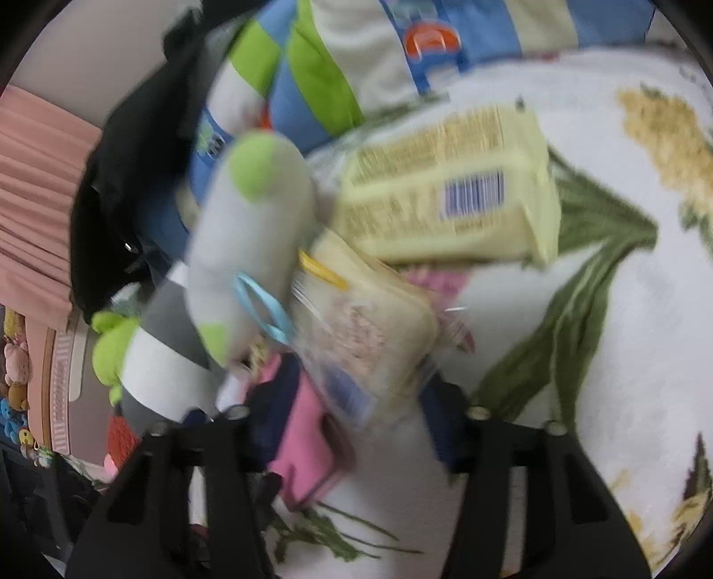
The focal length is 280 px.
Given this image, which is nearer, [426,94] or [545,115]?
[545,115]

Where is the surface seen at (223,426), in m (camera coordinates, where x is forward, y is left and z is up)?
(0.070, 0.043, -0.042)

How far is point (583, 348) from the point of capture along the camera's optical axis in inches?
3.06

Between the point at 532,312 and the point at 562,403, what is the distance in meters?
0.040

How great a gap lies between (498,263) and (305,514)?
0.615 ft

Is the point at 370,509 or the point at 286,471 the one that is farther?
the point at 286,471

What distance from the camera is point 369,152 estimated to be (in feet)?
0.547

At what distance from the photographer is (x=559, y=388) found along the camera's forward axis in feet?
0.261

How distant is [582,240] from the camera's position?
0.088m

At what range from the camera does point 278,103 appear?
0.209 metres

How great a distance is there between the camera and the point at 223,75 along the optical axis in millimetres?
192

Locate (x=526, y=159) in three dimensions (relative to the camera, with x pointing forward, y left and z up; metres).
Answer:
(0.095, -0.074, 0.058)

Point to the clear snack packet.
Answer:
(365,338)

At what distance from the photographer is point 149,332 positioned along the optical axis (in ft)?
0.635

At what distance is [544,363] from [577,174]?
3.66 inches

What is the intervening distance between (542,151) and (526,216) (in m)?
0.041

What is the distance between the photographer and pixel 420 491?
9.9cm

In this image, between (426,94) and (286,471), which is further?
(426,94)
